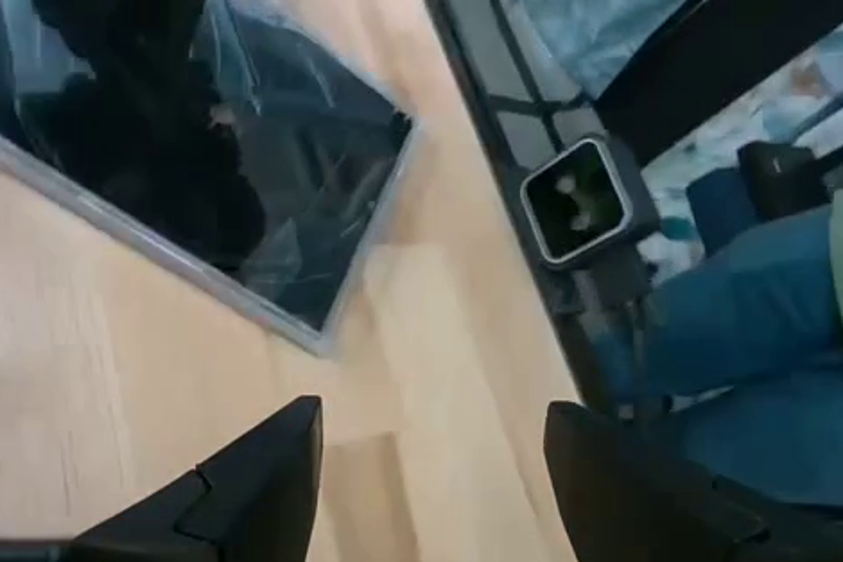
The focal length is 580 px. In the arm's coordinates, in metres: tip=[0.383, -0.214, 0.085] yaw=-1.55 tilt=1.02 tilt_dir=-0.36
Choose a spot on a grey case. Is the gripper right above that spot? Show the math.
Grey case: pixel (156, 146)
Going straight down, the gripper lands at: (286, 519)
Offset right in the image ≈ -0.062 m
Offset up in the image ≈ 0.106 m
Image right, in the arm's axes = (cos(yaw), sin(yaw)) = (cos(-1.55), sin(-1.55)) = (0.021, -1.000)
Image up, in the arm's axes = (-sin(yaw), cos(yaw)) = (1.000, 0.021)
Move = offset right × image right + offset up × image up = -0.062 × (0.021, -1.000) + 0.106 × (1.000, 0.021) = (0.105, 0.064) m
New position = tip + move = (0.383, -0.214) + (0.105, 0.064) = (0.488, -0.150) m
Length of the move = √(0.105² + 0.064²) = 0.123 m
Lined up (within 0.02 m)? 0.123 ≥ 0.02, so no
